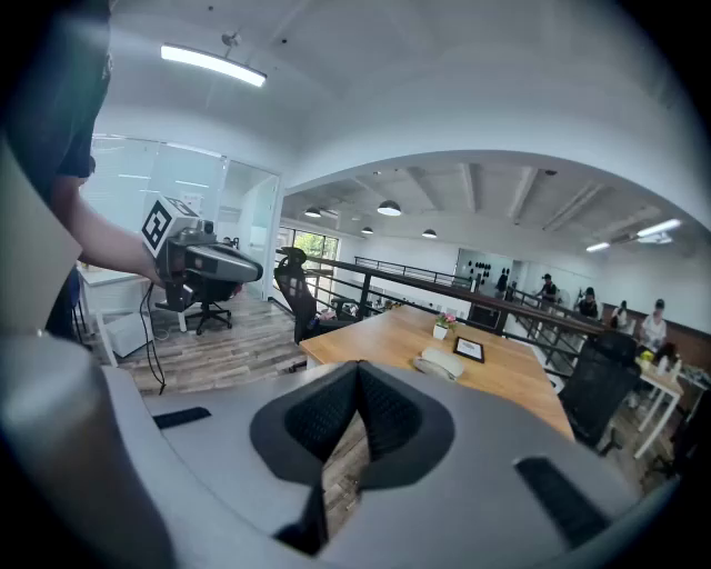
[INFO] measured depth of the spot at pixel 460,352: 0.7 meters
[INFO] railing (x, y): 444,292
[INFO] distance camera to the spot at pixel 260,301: 2.9 meters
